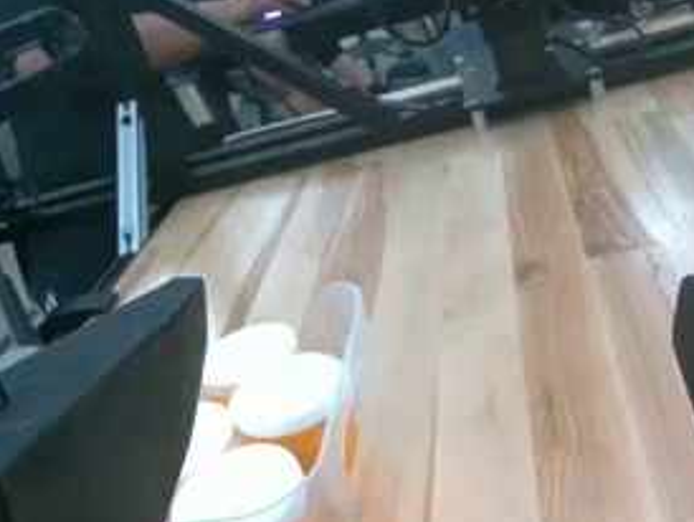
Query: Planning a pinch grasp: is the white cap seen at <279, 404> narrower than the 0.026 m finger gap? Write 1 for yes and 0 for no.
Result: 0
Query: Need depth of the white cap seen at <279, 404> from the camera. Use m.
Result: 0.303 m
